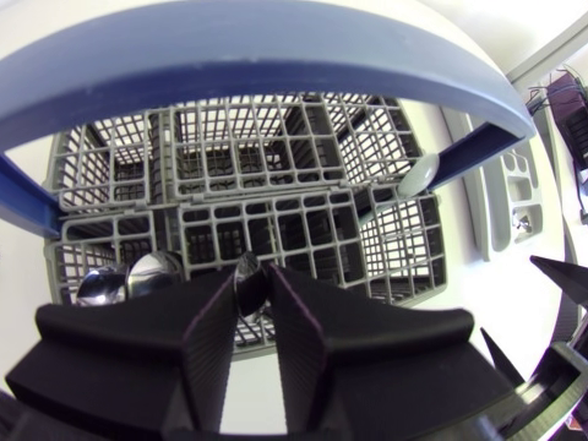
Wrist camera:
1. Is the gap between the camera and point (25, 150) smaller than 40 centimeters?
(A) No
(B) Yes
(B) Yes
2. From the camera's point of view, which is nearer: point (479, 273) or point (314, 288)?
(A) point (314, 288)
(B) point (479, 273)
(A) point (314, 288)
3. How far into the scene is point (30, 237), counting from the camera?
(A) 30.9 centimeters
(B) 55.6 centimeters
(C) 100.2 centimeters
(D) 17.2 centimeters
(D) 17.2 centimeters
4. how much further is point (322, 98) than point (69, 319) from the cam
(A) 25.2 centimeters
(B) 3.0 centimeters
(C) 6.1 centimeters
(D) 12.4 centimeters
(D) 12.4 centimeters
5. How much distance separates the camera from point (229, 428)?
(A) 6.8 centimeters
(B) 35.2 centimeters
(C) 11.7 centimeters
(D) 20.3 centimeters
(D) 20.3 centimeters
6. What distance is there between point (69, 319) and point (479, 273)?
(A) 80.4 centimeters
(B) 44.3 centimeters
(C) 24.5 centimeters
(B) 44.3 centimeters
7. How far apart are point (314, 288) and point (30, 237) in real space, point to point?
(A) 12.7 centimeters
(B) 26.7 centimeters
(B) 26.7 centimeters
